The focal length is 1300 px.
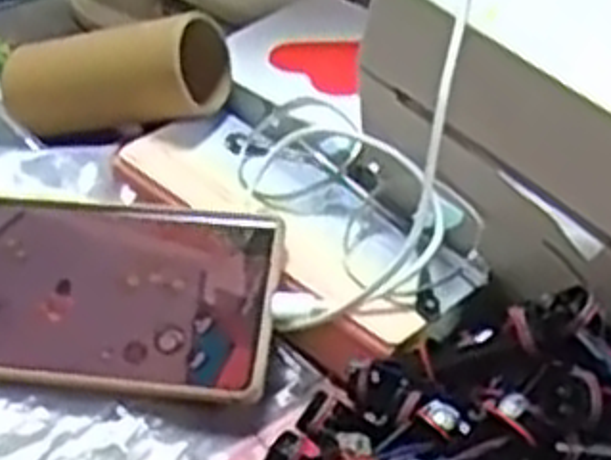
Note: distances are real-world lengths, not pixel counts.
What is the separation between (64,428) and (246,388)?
2.71 inches

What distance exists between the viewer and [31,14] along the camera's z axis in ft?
2.347

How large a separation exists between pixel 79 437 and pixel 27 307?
0.057 meters

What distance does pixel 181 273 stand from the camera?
492 mm

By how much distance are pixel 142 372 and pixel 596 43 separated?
0.648 ft

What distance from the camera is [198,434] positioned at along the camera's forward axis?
18.75 inches

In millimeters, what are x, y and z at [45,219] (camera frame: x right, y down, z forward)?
(-103, -4, 509)

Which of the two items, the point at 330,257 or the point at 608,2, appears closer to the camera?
the point at 608,2

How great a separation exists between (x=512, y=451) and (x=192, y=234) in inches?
6.20

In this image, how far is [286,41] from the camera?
60.8 cm

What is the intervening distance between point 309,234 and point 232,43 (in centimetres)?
12.0

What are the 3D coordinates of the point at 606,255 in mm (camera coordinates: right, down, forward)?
(99, 9, 443)

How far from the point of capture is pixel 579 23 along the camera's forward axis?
1.498ft

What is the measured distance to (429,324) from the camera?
48.4cm

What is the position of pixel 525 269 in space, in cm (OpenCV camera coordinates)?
(8.1, 1.5, 49.3)

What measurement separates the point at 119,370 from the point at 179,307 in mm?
32

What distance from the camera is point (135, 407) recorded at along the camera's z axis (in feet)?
1.581

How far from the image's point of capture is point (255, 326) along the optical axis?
0.482 m

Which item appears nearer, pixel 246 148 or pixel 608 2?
pixel 608 2

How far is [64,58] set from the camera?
581 millimetres
